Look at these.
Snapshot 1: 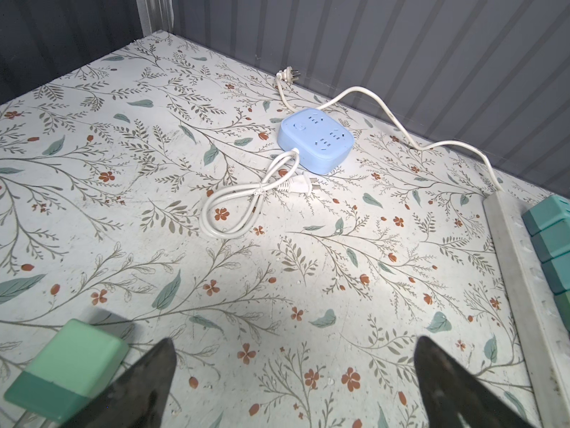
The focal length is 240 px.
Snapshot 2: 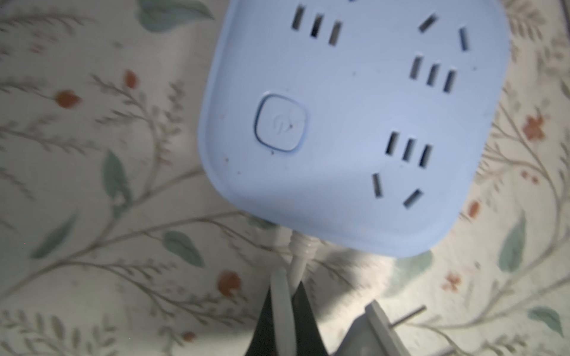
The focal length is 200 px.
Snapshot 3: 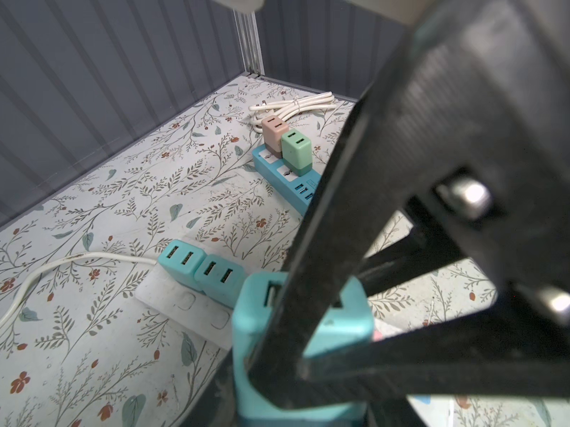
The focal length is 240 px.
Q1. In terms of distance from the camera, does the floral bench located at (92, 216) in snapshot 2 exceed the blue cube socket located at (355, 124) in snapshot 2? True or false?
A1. True.

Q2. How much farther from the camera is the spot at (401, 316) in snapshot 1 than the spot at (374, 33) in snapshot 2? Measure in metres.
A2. 0.183 meters.

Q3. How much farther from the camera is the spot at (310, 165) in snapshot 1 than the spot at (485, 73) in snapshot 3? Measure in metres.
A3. 0.305 meters.

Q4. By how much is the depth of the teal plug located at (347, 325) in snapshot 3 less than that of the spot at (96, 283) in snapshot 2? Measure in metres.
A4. 0.032 meters.

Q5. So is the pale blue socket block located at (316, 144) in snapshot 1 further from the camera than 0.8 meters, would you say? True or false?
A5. False.

